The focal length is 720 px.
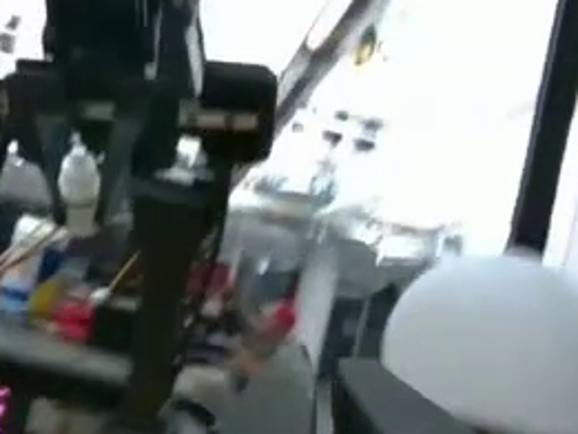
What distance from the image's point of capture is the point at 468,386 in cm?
71.5

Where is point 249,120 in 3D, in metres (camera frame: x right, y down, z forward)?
(-0.024, -0.055, 0.418)

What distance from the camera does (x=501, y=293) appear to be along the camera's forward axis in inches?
28.87

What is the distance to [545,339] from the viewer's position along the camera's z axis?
0.710 metres

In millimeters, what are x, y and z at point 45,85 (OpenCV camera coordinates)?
(-124, -67, 365)

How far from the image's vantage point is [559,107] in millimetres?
882

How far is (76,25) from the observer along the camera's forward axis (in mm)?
347

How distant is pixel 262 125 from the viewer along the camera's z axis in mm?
422

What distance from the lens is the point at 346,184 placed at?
4.361 meters

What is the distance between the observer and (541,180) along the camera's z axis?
880 millimetres

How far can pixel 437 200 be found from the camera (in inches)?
169.02
